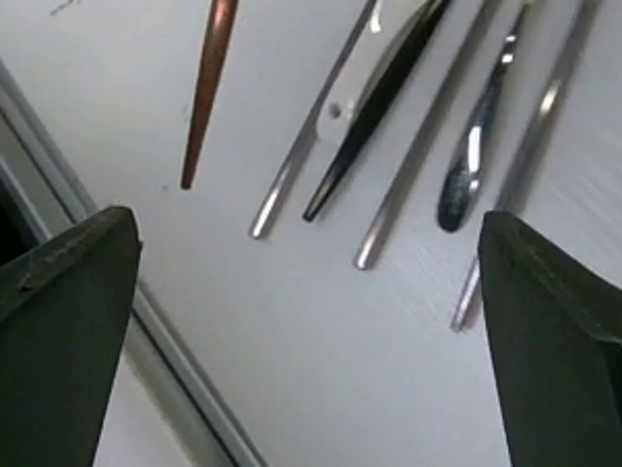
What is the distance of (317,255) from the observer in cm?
36.8

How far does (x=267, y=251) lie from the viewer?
0.385 meters

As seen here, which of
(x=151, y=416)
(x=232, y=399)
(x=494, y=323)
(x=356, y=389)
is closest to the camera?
(x=494, y=323)

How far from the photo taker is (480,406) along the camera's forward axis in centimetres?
32.3

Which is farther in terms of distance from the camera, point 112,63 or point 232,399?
point 112,63

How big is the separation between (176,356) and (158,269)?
45 mm

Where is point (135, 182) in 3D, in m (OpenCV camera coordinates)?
(-0.094, -0.028, 0.440)

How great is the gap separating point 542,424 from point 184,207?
0.325m

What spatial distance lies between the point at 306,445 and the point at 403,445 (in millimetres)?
50

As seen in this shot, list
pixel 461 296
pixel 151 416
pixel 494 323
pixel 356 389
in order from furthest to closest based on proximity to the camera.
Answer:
1. pixel 151 416
2. pixel 356 389
3. pixel 461 296
4. pixel 494 323

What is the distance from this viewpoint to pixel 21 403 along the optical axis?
103 millimetres

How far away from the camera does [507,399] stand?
12.9 cm

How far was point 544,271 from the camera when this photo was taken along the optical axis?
109 mm

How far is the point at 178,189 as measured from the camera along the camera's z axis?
420mm

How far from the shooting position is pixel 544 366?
0.106 metres

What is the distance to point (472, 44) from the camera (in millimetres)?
315

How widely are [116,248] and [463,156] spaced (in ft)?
0.673

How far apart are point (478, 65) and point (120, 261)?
211 millimetres

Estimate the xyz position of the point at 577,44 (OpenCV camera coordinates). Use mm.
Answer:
(99, -69, 290)

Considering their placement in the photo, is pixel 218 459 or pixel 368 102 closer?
pixel 368 102

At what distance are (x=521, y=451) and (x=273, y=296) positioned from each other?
0.268m

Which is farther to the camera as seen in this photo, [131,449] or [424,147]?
[131,449]

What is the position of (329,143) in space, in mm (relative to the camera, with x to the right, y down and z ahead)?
(8, -40, 361)
